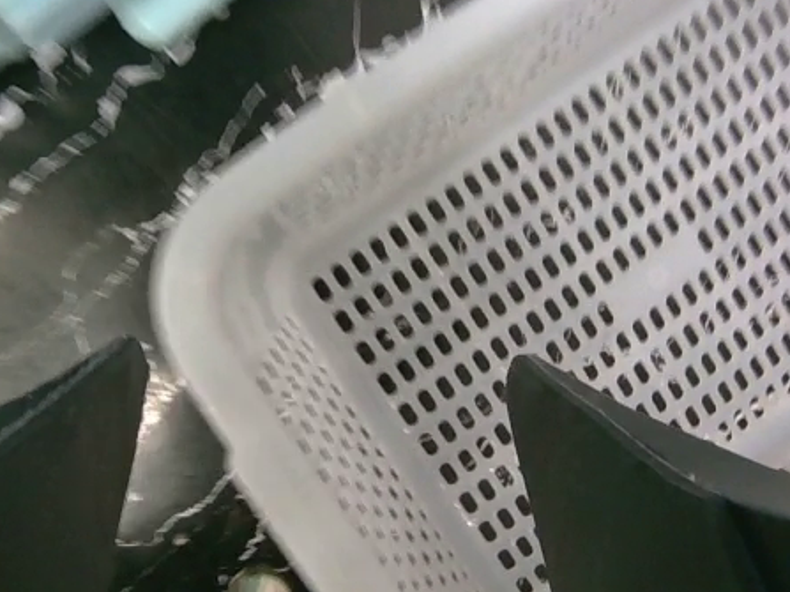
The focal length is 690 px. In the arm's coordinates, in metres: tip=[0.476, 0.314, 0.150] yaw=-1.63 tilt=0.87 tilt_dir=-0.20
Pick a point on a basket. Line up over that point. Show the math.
Basket: pixel (615, 174)
Going straight down, the gripper lands at: (271, 324)
Error right in the picture ≈ 0.152 m
Error up in the picture ≈ 0.062 m
Picture right, in the arm's axes = (cos(yaw), sin(yaw)) = (cos(-1.63), sin(-1.63)) = (-0.059, -0.998)
Picture up, in the arm's axes = (-sin(yaw), cos(yaw)) = (0.998, -0.059)
Move = error right × picture right + error up × picture up = 0.152 × (-0.059, -0.998) + 0.062 × (0.998, -0.059) = (0.053, -0.155) m
Target = tip + move = (0.476, 0.314) + (0.053, -0.155) = (0.529, 0.159) m
Length of the move = √(0.053² + (-0.155)²) = 0.164 m
Already lined up (within 0.02 m)? 0.164 ≥ 0.02, so no
